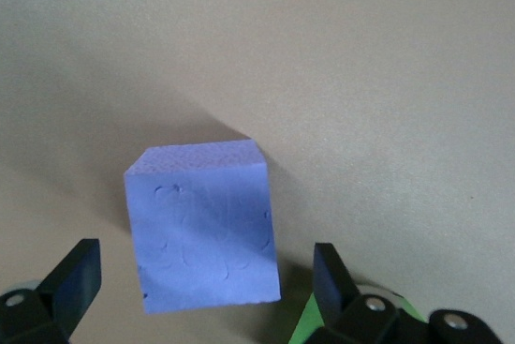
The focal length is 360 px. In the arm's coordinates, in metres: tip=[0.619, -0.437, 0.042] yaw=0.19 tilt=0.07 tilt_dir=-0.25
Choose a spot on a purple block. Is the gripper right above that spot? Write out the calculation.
Purple block: pixel (207, 225)
Spot straight below the gripper: (207, 260)
Offset right in the picture ~ 0.001 m
Offset up in the picture ~ 0.022 m
Picture right, in the arm's axes = (cos(yaw), sin(yaw)) = (cos(0.19), sin(0.19)) = (0.982, 0.189)
Picture up, in the arm's axes = (-sin(yaw), cos(yaw)) = (-0.189, 0.982)
Move = offset right * picture right + offset up * picture up = 0.001 * (0.982, 0.189) + 0.022 * (-0.189, 0.982) = (-0.003, 0.022) m
Target = tip + move = (0.619, -0.437) + (-0.003, 0.022) = (0.616, -0.415) m
Length of the move = sqrt((-0.003)**2 + 0.022**2) = 0.022 m
Lined up (within 0.02 m)? 0.022 >= 0.02, so no
